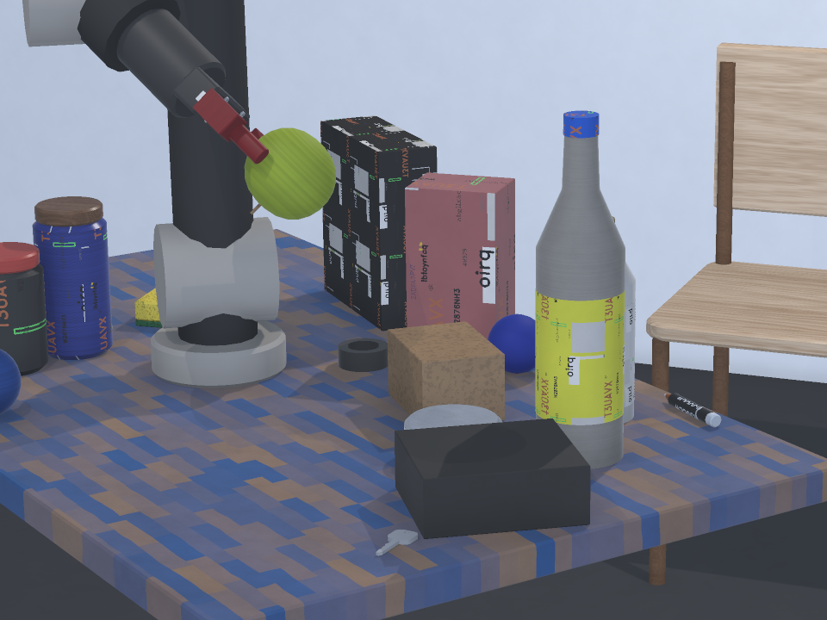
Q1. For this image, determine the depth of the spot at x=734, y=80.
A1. about 426 cm

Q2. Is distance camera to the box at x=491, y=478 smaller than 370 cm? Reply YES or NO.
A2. YES

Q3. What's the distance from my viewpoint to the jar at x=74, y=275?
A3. about 240 cm

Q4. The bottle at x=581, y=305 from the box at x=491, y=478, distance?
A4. about 19 cm

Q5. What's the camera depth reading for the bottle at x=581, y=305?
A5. about 206 cm

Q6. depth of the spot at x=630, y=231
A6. about 525 cm

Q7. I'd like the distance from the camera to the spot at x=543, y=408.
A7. about 211 cm

